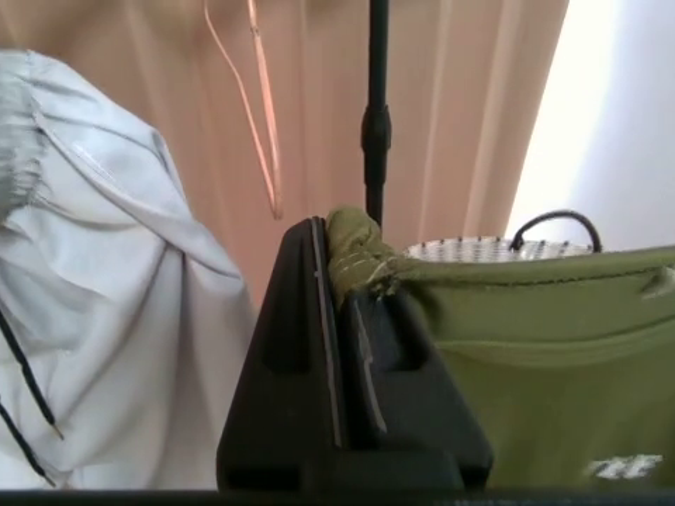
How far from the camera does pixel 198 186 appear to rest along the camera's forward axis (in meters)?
0.579

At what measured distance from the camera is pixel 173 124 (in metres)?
0.516

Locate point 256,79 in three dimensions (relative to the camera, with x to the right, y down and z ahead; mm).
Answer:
(-102, -217, 561)

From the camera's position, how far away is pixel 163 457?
0.374 meters

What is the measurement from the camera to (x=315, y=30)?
1.914 feet

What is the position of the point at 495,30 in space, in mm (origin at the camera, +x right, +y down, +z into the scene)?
(279, -399, 844)

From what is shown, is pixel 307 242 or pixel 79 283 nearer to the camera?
pixel 307 242

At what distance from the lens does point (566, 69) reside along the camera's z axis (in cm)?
103.0

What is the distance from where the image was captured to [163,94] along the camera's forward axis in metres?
0.492

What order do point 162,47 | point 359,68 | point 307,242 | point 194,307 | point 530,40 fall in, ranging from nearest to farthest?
1. point 307,242
2. point 194,307
3. point 162,47
4. point 359,68
5. point 530,40

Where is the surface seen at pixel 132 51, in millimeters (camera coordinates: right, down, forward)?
(-211, -208, 448)

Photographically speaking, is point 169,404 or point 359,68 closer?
point 169,404

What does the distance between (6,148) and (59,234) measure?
0.052 m

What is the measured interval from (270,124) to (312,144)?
3.44 inches

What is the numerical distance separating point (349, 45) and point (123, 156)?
524 mm

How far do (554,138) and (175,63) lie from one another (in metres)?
0.941

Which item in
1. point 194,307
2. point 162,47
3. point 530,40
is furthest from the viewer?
point 530,40

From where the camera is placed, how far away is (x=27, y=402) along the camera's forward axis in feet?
1.010

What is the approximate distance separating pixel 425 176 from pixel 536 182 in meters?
0.455

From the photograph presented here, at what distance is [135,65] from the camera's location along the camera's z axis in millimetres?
454

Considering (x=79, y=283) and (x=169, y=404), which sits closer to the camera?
(x=79, y=283)

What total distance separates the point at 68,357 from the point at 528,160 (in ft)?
3.651

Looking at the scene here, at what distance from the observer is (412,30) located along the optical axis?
704 mm
